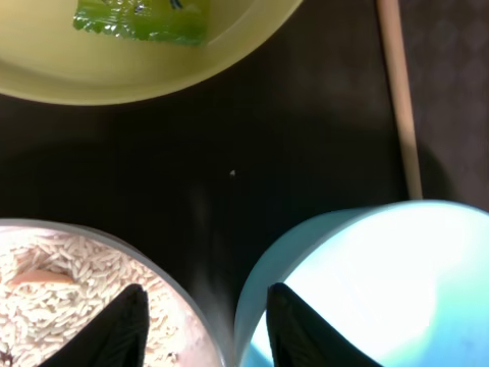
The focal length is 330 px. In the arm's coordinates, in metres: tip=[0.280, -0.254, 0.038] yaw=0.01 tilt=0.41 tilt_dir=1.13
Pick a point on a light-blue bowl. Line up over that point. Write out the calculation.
Light-blue bowl: pixel (405, 269)
Where the gripper would land: (182, 257)
Offset right in the picture ≈ 0.093 m
Offset up in the picture ≈ -0.005 m
Picture right, in the arm's axes = (cos(yaw), sin(yaw)) = (cos(0.01), sin(0.01)) = (1.000, 0.010)
Picture up, in the arm's axes = (-sin(yaw), cos(yaw)) = (-0.010, 1.000)
Move = offset right · picture right + offset up · picture up = 0.093 · (1.000, 0.010) + (-0.005) · (-0.010, 1.000) = (0.093, -0.004) m
Goal = tip + move = (0.280, -0.254) + (0.093, -0.004) = (0.373, -0.258) m
Distance to move = √(0.093² + (-0.004)²) = 0.093 m
Lined up to begin with (within 0.02 m)? 0.093 ≥ 0.02, so no
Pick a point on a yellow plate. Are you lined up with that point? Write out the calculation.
Yellow plate: pixel (4, 44)
Where the gripper would land: (182, 257)
Offset right in the picture ≈ -0.062 m
Offset up in the picture ≈ 0.080 m
Picture right, in the arm's axes = (cos(yaw), sin(yaw)) = (cos(0.01), sin(0.01)) = (1.000, 0.010)
Picture up, in the arm's axes = (-sin(yaw), cos(yaw)) = (-0.010, 1.000)
Move = offset right · picture right + offset up · picture up = -0.062 · (1.000, 0.010) + 0.080 · (-0.010, 1.000) = (-0.063, 0.079) m
Goal = tip + move = (0.280, -0.254) + (-0.063, 0.079) = (0.217, -0.175) m
Distance to move = √((-0.063)² + 0.079²) = 0.101 m
Lined up (within 0.02 m)? 0.101 ≥ 0.02, so no
